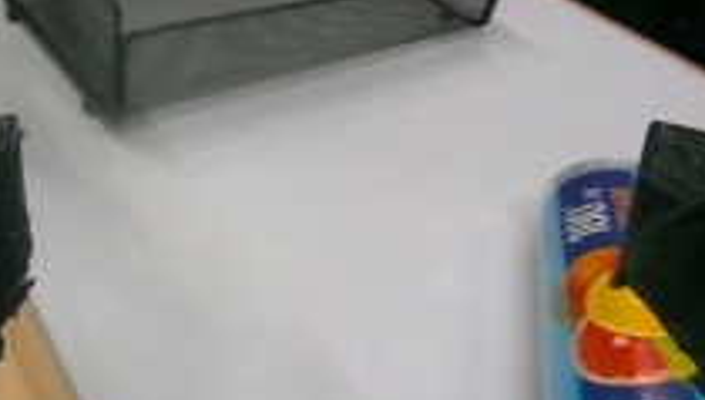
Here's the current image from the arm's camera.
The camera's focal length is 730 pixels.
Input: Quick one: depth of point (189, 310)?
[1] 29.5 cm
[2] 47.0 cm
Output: 1
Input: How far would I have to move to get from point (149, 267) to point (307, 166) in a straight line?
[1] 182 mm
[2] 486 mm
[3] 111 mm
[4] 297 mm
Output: 3
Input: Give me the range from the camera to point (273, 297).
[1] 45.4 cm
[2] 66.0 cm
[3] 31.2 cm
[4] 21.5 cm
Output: 3
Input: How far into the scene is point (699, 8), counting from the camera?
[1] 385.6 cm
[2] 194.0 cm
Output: 2
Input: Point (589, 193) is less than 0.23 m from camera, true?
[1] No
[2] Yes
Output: 1
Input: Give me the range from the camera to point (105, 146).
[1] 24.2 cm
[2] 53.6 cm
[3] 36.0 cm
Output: 3
